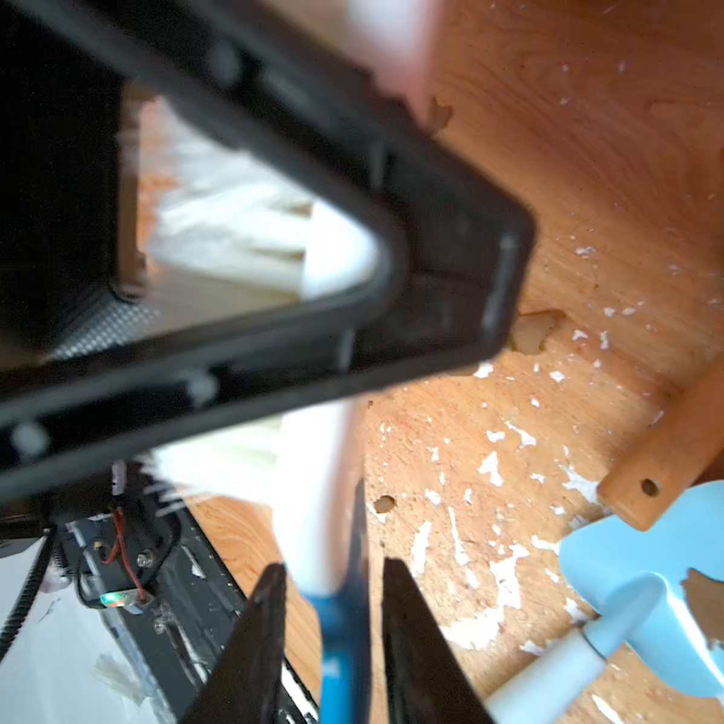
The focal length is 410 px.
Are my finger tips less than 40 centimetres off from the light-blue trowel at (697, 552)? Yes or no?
yes

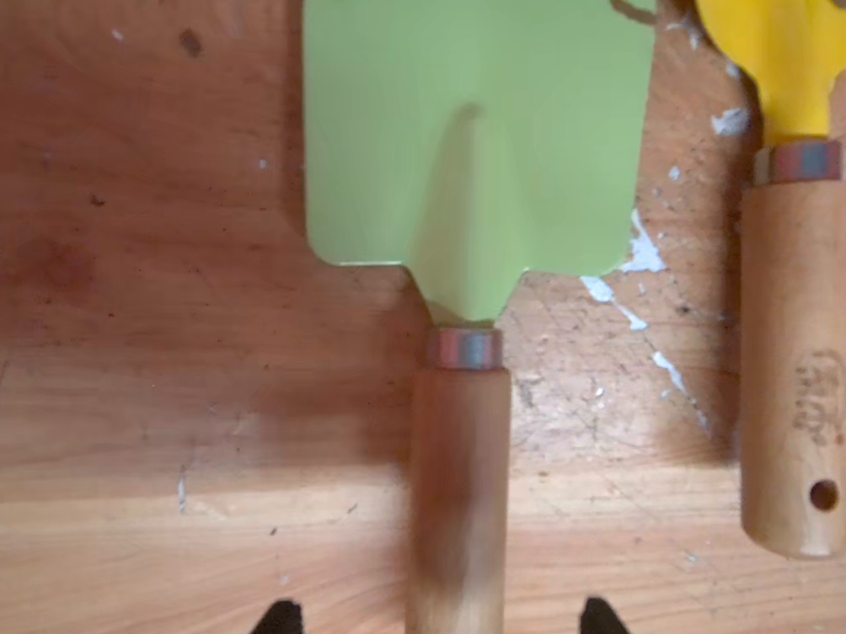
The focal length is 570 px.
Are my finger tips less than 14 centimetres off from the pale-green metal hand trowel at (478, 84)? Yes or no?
yes

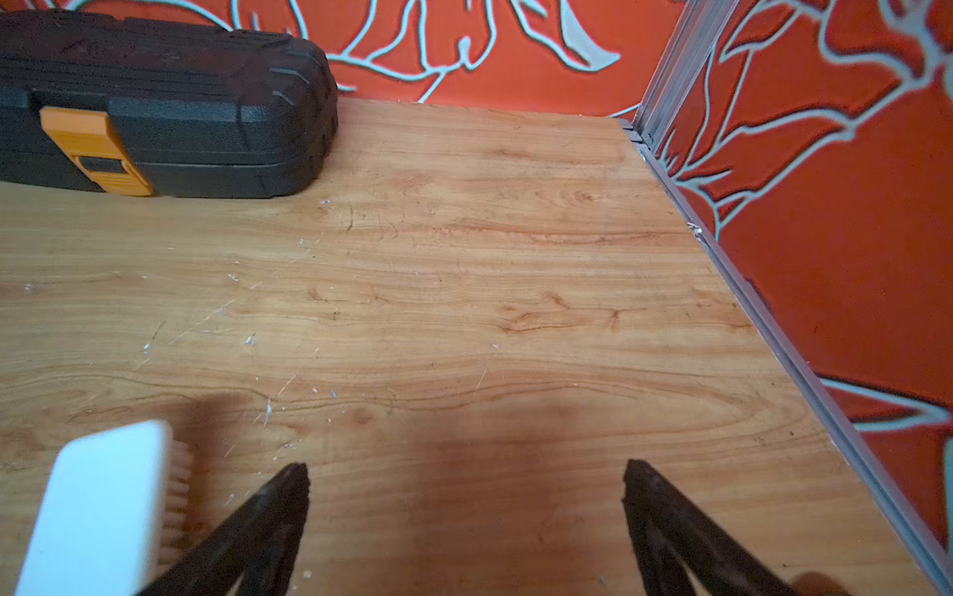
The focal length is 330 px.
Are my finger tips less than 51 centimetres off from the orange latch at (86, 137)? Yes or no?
yes

